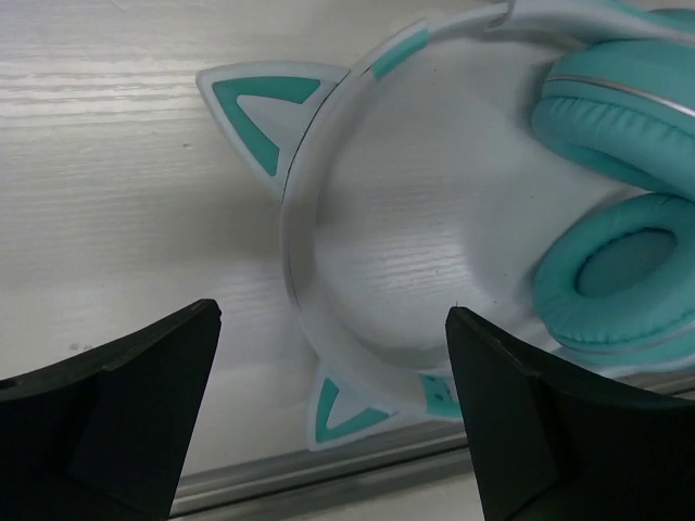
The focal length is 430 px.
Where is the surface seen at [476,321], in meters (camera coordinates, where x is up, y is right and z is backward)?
(-0.016, 0.036, -0.121)

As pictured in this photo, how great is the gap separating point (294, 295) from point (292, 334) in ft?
0.084

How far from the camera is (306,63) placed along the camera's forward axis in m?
0.169

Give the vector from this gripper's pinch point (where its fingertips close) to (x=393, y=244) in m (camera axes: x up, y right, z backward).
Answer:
(0.026, 0.028, -0.056)

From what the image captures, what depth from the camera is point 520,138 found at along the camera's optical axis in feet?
0.665

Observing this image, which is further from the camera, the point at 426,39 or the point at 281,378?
the point at 281,378

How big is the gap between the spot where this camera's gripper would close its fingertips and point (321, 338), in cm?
5.9

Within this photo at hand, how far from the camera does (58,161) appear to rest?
0.160 meters

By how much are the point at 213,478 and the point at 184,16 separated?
0.720 ft

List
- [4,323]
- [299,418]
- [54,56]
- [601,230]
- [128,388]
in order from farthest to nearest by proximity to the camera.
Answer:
[299,418]
[601,230]
[4,323]
[54,56]
[128,388]

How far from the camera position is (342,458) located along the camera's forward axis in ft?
0.803

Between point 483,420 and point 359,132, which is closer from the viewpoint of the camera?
point 483,420

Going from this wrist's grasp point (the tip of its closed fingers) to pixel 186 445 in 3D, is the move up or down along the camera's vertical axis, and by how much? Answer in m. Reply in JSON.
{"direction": "down", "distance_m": 0.036}

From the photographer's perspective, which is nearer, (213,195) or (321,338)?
(213,195)

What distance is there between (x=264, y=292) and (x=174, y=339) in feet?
0.277

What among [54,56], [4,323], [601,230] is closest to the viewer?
[54,56]

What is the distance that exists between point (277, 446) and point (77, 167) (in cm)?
16.5

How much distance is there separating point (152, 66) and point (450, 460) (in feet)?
0.864

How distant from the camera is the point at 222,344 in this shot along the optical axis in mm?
202

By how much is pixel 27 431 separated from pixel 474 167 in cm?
19.0

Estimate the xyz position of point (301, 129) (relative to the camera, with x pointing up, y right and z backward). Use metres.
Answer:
(0.055, -0.019, -0.174)

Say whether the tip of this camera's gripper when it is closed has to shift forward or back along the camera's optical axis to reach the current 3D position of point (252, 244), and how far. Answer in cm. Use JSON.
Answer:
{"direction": "forward", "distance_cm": 4.0}

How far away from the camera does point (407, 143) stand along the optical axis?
0.625 feet

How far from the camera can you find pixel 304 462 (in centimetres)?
23.9

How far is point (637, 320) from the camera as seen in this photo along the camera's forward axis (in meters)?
0.174

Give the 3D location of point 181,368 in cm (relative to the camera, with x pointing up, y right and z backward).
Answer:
(-2.9, -4.7, -11.9)

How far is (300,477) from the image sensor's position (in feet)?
0.800
